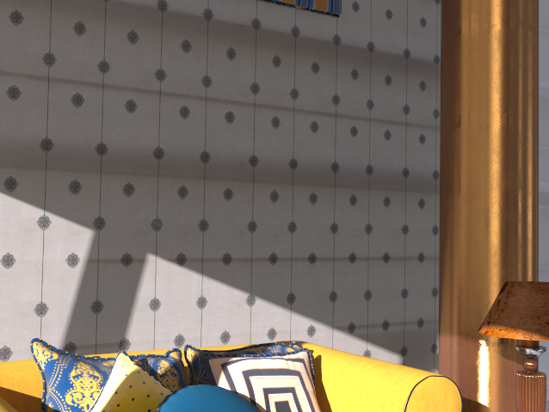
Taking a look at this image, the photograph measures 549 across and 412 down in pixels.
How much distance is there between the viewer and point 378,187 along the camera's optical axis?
553cm

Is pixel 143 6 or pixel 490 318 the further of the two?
pixel 143 6

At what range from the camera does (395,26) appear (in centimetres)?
565

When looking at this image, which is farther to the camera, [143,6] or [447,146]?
[143,6]

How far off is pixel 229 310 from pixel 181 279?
1.30 feet

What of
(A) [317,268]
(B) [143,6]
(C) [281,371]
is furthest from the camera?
(A) [317,268]

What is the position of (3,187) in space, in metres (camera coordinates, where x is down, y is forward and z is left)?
(-0.10, 4.15, 1.44)

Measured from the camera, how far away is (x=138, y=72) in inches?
180

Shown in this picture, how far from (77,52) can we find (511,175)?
98.0 inches

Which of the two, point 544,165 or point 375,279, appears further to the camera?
point 544,165

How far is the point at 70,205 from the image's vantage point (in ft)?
14.2

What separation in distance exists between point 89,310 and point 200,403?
196 cm

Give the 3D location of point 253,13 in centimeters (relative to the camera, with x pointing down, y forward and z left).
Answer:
(-126, 500, 14)

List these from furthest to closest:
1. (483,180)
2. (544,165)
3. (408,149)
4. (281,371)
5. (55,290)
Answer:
(544,165), (408,149), (55,290), (483,180), (281,371)

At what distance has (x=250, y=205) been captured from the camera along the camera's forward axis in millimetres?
4959

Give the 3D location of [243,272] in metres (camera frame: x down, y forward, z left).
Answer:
(0.42, 4.92, 0.19)

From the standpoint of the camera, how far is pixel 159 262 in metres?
4.62

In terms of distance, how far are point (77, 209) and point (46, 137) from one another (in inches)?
17.1

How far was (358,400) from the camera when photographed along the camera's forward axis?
3007mm

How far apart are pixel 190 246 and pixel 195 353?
5.51 ft

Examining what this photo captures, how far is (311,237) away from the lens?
5.20 metres

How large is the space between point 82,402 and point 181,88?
2457 mm
